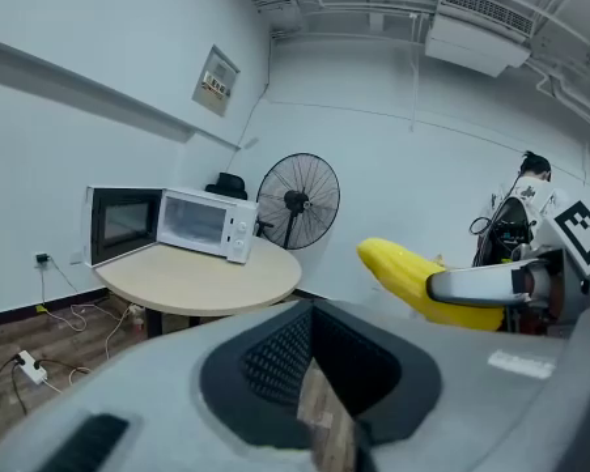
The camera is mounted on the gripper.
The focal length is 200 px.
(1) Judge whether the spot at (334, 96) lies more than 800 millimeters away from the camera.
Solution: Yes.
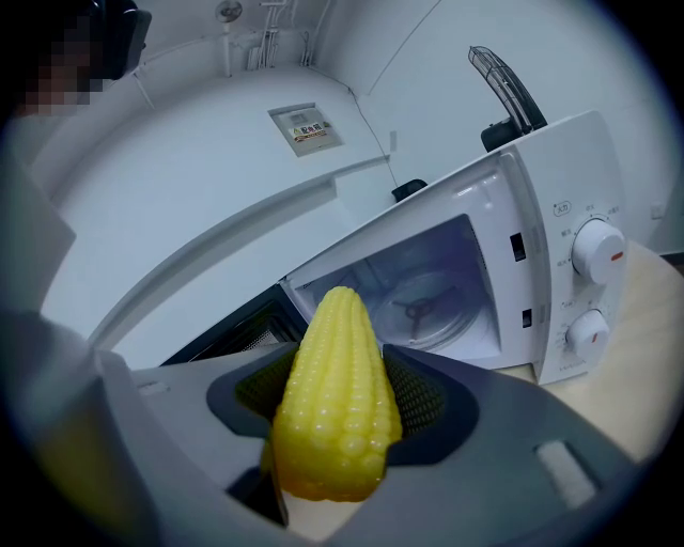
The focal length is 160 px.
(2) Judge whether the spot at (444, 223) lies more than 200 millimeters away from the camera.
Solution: No.
